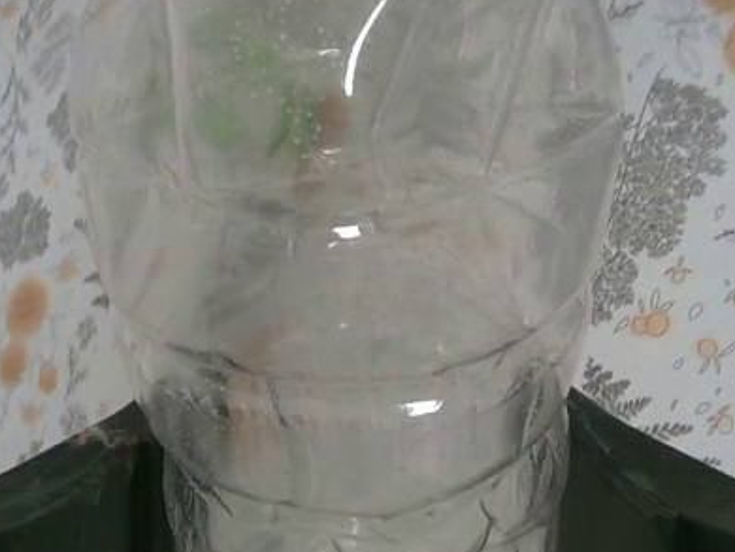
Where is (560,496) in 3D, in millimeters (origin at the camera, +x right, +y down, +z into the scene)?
(29, 33, 109)

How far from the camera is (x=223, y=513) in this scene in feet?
0.354

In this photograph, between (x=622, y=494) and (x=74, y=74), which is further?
(x=74, y=74)

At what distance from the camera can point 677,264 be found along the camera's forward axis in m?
0.348

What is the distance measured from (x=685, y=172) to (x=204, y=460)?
0.312 m

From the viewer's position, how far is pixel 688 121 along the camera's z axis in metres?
0.359

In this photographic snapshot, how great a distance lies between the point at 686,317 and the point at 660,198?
59mm

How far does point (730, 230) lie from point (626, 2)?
0.133 metres

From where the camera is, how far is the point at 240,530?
107 mm

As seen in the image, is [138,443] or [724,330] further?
[724,330]

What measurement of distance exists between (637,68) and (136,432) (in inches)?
13.57

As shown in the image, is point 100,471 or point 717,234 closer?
point 100,471

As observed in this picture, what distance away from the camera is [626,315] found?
35.2cm

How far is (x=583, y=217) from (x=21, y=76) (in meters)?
0.450

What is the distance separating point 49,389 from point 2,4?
33.4cm

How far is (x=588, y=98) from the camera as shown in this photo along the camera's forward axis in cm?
37.6

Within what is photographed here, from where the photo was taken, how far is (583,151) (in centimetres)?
37.1

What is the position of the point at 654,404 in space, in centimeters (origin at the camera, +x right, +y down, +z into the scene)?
(13.2, 5.9, 33.9)

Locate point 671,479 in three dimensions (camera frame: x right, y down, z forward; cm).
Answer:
(3.6, 2.4, 8.7)

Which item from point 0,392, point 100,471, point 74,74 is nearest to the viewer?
point 100,471

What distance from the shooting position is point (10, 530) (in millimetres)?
64

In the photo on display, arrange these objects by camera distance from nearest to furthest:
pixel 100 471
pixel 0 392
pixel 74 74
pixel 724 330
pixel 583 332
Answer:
1. pixel 100 471
2. pixel 724 330
3. pixel 583 332
4. pixel 0 392
5. pixel 74 74

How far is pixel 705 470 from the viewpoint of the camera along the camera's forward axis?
89mm
